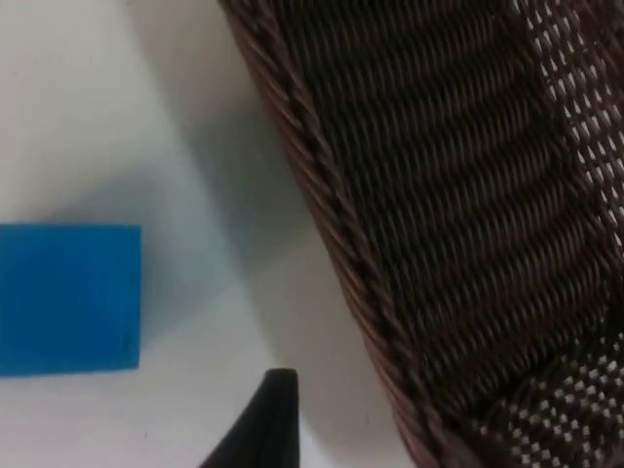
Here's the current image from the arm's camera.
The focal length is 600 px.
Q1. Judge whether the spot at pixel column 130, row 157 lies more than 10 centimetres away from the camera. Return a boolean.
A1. True

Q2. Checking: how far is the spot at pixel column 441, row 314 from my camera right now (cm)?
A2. 28.7 centimetres

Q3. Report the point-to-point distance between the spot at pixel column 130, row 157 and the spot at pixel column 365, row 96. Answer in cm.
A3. 11.4 centimetres

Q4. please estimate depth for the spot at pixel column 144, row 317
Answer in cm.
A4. 25.3 centimetres

